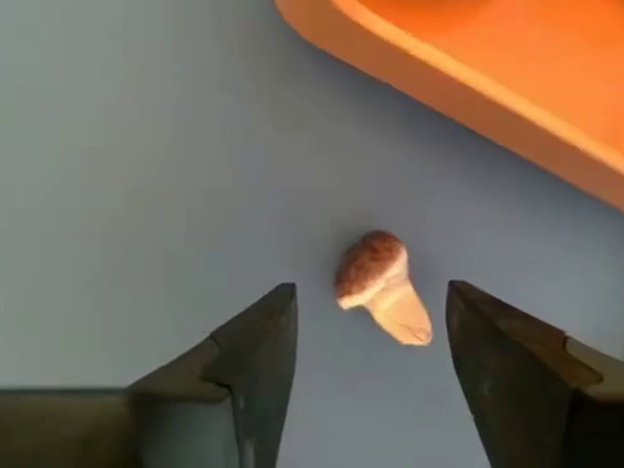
Estimate how far from the lens pixel <293, 416> is. In inches, please. Use a full sentence.
Pixel <293, 416> is at a depth of 5.4 inches.
How far does pixel <17, 91> lie from the point of view of this shot in inches? Use a full sentence.
The range from the camera to pixel <17, 91> is 4.7 inches.
Estimate how far pixel <386, 181> lies from pixel <0, 324> in the physical scene. In inches, please. Use a full sentence.
The actual distance between pixel <0, 324> and pixel <386, 181> is close to 4.8 inches.
Camera-to-pixel <0, 324> range in inches? Use a full sentence.
The camera sees pixel <0, 324> at a depth of 4.9 inches.
What's the distance from my viewpoint to pixel <378, 326> in inches? Use a full sentence.
The depth of pixel <378, 326> is 5.4 inches.
How far does pixel <378, 326> sit from pixel <293, 416> in inches? Use a full sentence.
The distance of pixel <293, 416> from pixel <378, 326> is about 1.6 inches.
What is the Euclidean distance between pixel <17, 91> and pixel <419, 317> in inches? Use a full sentence.
Going straight from pixel <17, 91> to pixel <419, 317> covers 5.2 inches.
Distance of pixel <407, 251> from the lens in inches? Use a full sentence.
The distance from the camera to pixel <407, 251> is 5.4 inches.
